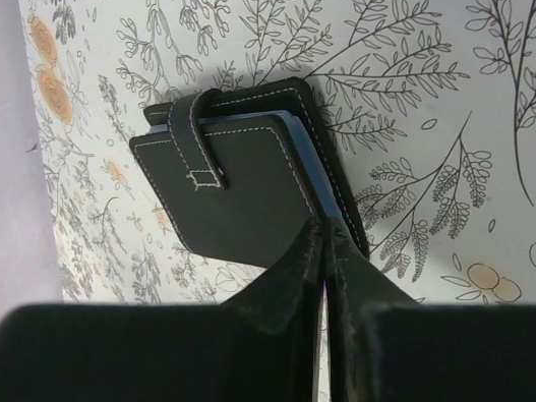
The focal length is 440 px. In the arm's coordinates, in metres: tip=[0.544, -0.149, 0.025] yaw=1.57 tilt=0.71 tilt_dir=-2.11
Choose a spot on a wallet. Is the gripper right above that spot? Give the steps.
Wallet: at (236, 157)
Where the gripper would land: (353, 194)
Error right in the image ≈ -0.040 m
Error up in the image ≈ 0.011 m
Image right, in the arm's axes = (cos(yaw), sin(yaw)) = (cos(1.57), sin(1.57)) = (0.001, 1.000)
Image up, in the arm's axes = (-sin(yaw), cos(yaw)) = (-1.000, 0.001)
Move = error right · image right + error up · image up = -0.040 · (0.001, 1.000) + 0.011 · (-1.000, 0.001) = (-0.011, -0.040) m
Target = tip + move = (0.544, -0.149) + (-0.011, -0.040) = (0.533, -0.189) m
Distance to move = √((-0.011)² + (-0.040)²) = 0.041 m
Lined up (within 0.02 m)? 0.041 ≥ 0.02, so no
